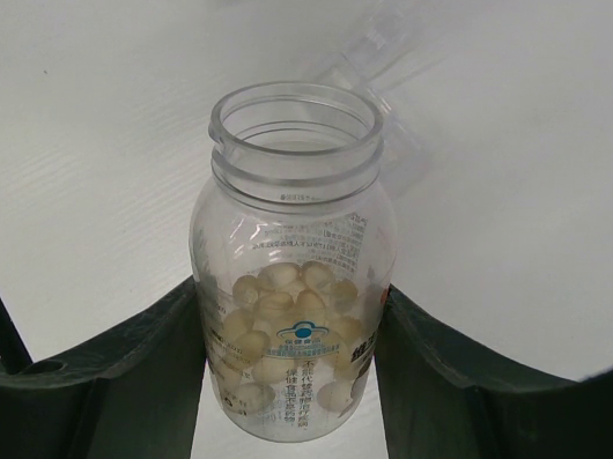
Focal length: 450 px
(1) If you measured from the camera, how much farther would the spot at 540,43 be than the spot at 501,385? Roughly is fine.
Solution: The spot at 540,43 is 24 centimetres farther back.
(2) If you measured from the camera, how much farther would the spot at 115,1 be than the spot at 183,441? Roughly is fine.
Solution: The spot at 115,1 is 19 centimetres farther back.
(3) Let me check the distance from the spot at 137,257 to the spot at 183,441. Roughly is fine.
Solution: approx 21 centimetres
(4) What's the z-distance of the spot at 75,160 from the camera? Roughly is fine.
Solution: Somewhere near 30 centimetres.
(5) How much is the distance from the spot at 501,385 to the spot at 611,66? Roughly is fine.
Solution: That's roughly 32 centimetres.
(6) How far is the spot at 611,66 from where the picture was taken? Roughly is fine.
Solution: It's roughly 30 centimetres from the lens.
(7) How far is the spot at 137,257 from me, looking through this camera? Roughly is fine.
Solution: 30 centimetres.
